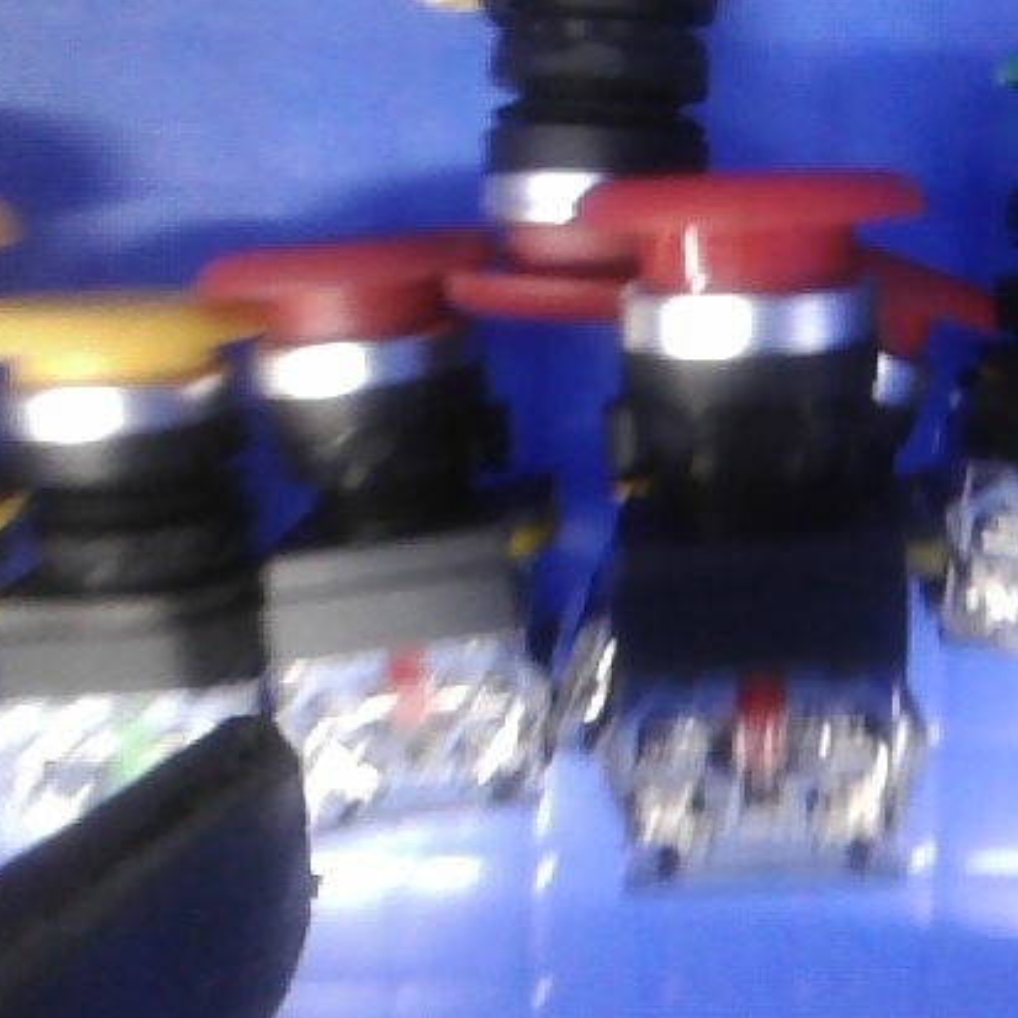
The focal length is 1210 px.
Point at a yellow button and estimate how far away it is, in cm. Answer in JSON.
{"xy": [87, 338], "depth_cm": 14.4}
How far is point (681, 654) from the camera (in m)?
0.128
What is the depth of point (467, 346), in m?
0.155
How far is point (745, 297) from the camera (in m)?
0.124
